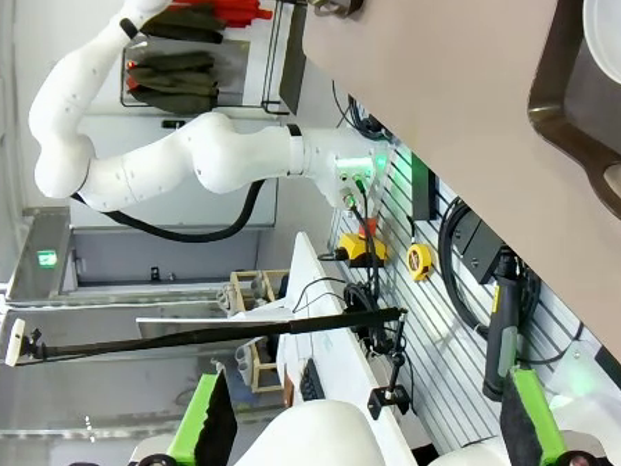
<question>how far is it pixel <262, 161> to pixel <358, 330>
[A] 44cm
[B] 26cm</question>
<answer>[A] 44cm</answer>
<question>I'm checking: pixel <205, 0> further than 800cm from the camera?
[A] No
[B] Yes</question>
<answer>[A] No</answer>
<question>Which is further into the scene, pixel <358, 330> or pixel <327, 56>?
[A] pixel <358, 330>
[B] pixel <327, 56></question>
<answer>[A] pixel <358, 330></answer>
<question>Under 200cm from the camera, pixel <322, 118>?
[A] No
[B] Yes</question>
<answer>[A] No</answer>
